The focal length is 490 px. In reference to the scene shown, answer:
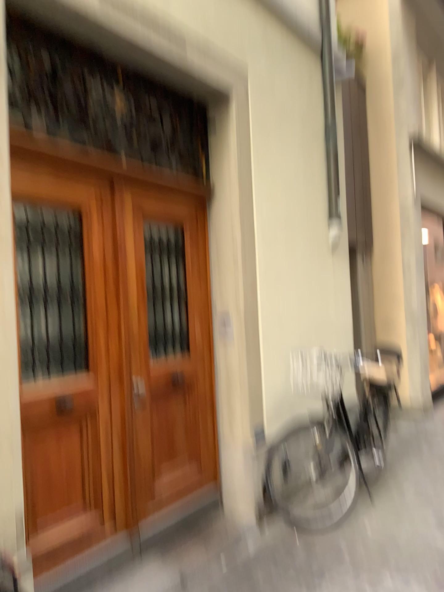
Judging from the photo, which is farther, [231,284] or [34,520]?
[231,284]

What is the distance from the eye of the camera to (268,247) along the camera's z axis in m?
3.53

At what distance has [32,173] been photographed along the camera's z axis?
2.31 m

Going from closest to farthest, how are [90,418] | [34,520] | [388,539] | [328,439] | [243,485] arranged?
[34,520] → [90,418] → [388,539] → [243,485] → [328,439]

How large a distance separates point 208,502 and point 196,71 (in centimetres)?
274

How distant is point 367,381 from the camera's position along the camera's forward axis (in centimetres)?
408

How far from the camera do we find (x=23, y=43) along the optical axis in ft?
7.76

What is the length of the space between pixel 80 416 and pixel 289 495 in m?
1.56

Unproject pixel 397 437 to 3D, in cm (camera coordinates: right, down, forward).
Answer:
(177, 144, 500)

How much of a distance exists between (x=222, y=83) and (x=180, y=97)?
0.32 meters

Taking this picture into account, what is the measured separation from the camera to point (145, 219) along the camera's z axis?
295cm

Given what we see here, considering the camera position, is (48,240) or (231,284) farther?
(231,284)

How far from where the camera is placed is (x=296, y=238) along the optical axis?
3924 mm

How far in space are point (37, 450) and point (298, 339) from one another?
7.29 ft

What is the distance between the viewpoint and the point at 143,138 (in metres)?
2.88

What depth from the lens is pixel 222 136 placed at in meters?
3.29

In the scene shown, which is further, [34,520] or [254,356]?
[254,356]

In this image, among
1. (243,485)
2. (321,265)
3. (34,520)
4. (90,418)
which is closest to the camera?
(34,520)

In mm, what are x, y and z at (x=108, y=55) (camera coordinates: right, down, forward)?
(-657, -1374, 2848)

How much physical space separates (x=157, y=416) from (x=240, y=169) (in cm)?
169

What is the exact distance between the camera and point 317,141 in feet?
14.2

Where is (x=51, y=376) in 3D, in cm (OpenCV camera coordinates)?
(-84, 40, 242)

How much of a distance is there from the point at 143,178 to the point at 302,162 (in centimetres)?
170
